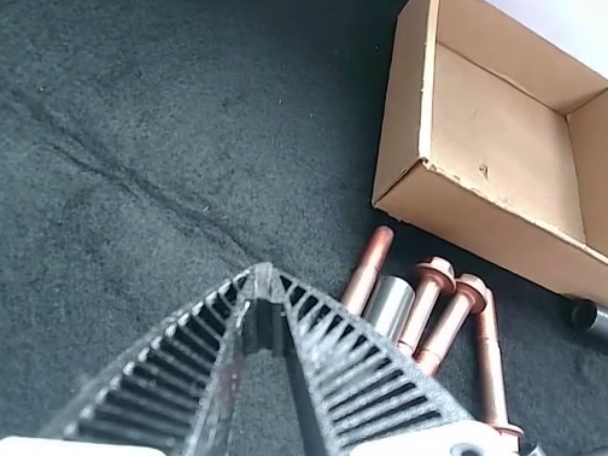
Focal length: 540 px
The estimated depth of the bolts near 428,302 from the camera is 30.8 centimeters.
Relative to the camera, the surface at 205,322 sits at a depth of 11.5 centimeters.
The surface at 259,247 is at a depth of 28.2 centimeters.
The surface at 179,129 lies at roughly 30.3 centimeters from the camera.
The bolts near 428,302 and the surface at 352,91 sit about 16.6 centimeters from each other.
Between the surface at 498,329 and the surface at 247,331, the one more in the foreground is the surface at 247,331.
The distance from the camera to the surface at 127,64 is 31.6 centimeters.
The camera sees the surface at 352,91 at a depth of 38.9 centimeters.
